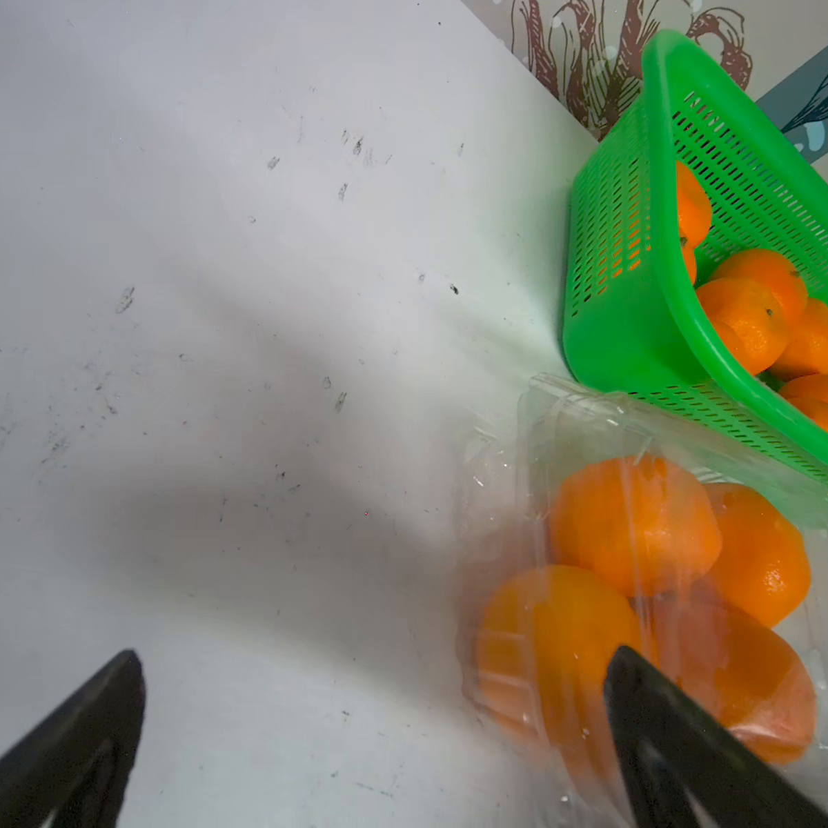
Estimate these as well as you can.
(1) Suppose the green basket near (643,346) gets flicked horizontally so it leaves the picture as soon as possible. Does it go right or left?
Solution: Right
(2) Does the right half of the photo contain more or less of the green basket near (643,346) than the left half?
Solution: More
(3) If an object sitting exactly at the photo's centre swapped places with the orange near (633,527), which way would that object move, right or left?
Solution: Right
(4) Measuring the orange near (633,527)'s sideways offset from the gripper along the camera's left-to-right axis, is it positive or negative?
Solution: Positive
